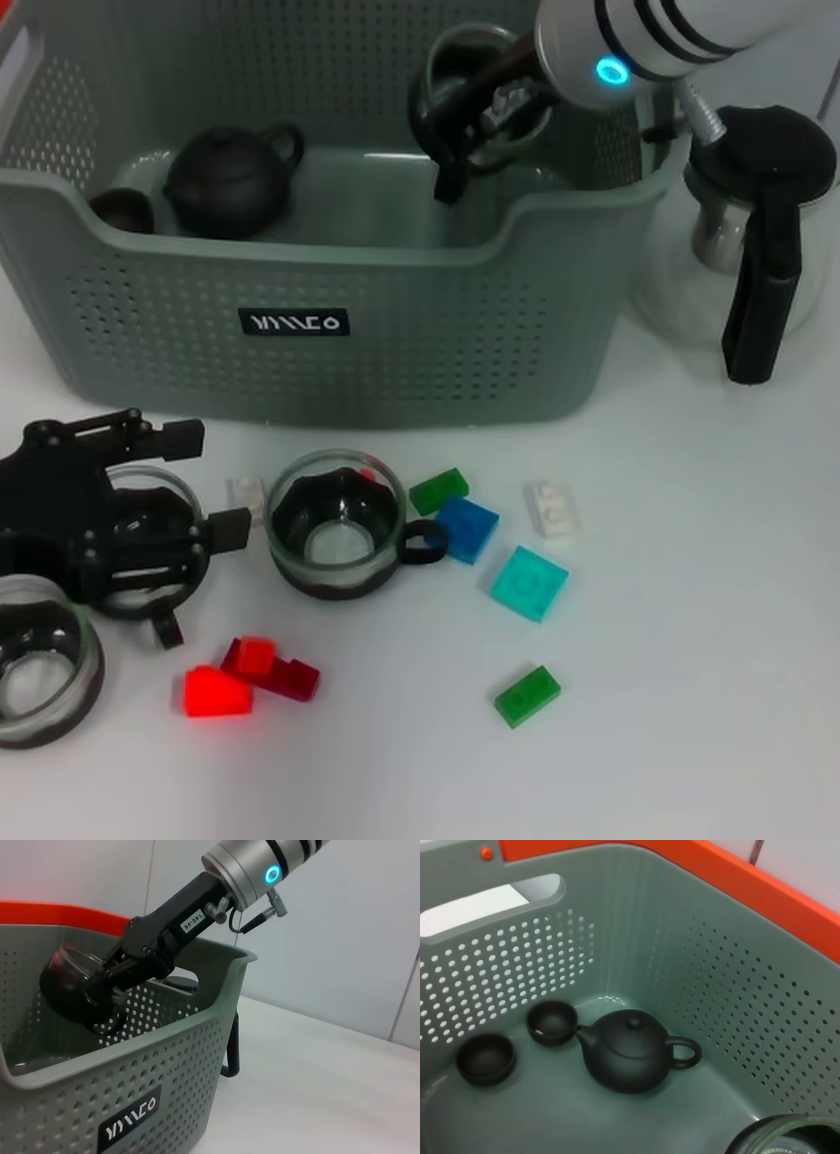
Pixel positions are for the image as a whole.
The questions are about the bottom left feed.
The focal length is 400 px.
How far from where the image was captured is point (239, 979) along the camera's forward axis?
33.8 centimetres

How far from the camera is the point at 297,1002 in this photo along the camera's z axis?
928mm

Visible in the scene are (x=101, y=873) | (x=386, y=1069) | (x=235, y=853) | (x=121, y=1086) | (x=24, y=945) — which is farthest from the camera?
(x=386, y=1069)

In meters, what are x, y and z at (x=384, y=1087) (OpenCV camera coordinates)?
(0.268, 0.132, 0.605)

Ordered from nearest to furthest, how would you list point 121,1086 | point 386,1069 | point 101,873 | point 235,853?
point 121,1086, point 235,853, point 101,873, point 386,1069

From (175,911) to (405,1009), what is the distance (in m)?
0.65

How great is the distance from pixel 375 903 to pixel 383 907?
0.02 metres

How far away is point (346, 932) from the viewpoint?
2.789 feet

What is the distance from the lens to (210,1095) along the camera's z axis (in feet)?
1.24

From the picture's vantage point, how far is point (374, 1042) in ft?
2.62

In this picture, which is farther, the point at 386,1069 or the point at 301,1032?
the point at 301,1032

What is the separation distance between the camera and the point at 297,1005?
0.93 meters

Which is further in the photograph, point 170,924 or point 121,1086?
point 170,924

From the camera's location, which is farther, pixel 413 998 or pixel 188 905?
pixel 413 998

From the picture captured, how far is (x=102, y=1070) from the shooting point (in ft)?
0.69

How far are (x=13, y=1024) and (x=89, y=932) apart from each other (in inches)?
5.23

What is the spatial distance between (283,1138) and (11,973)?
1.118 ft

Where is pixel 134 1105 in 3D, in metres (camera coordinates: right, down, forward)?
(-0.044, 0.065, 0.247)

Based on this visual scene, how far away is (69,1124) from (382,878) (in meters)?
0.79

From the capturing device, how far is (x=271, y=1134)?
17.22 inches

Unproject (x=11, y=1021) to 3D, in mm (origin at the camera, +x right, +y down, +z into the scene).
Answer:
(-214, 23, 446)

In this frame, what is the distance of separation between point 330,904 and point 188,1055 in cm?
67.0

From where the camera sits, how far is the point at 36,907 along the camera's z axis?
0.43 meters
